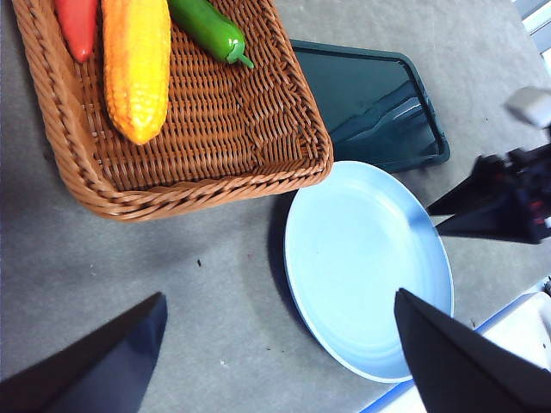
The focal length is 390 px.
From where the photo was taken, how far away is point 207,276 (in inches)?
11.55

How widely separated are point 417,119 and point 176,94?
32.9 cm

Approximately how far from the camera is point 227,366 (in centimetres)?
27.9

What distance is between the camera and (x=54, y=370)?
7.8 centimetres

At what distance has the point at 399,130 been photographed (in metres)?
0.486

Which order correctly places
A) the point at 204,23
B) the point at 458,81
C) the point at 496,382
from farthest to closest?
the point at 458,81
the point at 204,23
the point at 496,382

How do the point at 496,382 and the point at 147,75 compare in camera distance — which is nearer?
the point at 496,382

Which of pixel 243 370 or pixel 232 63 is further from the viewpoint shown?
pixel 232 63

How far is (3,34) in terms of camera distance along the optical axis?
274 mm

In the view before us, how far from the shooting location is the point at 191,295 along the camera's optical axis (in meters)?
0.282

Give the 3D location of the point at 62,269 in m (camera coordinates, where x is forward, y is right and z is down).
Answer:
(0.245, -0.137, 0.039)

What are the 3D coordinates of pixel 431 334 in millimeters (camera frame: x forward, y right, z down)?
(95, 36, 31)

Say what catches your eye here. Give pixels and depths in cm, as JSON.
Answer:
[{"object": "basket", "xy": [207, 167], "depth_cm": 31.4}]

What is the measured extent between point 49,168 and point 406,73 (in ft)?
1.505

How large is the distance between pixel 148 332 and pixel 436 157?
0.471 meters

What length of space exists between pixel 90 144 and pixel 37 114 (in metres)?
0.051

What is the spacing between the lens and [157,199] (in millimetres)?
222

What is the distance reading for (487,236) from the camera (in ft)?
1.205
